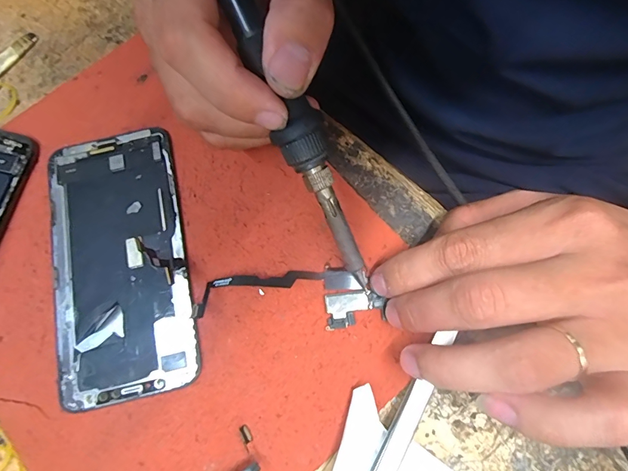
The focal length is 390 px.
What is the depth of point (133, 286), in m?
0.20
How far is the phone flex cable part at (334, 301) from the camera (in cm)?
18.9
